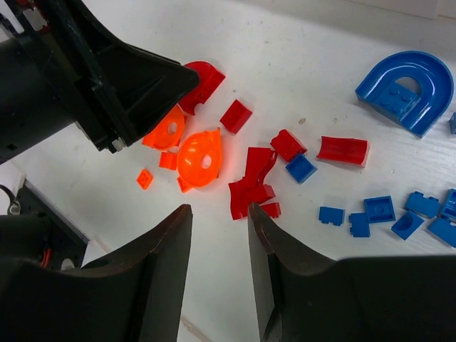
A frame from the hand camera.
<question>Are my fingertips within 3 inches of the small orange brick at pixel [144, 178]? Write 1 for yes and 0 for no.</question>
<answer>0</answer>
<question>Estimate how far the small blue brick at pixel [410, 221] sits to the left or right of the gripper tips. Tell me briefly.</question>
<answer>Roughly 4.4 inches right.</answer>
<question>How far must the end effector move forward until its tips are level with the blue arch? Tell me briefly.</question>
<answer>I'd say 2.2 inches.</answer>
